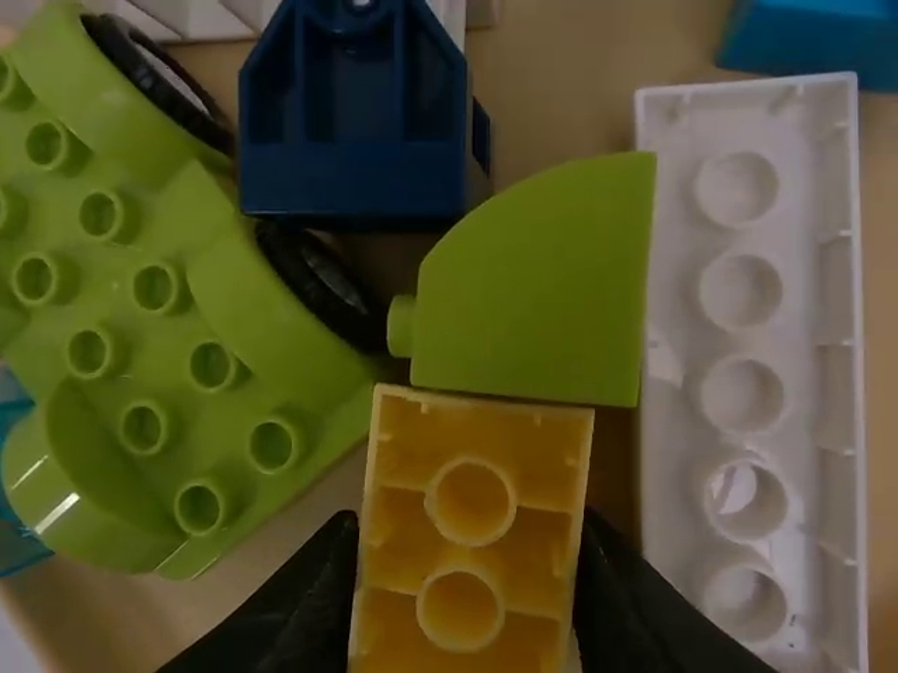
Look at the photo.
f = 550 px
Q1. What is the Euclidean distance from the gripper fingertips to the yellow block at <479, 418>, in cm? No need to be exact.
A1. roughly 3 cm

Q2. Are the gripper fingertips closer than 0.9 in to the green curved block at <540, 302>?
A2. no

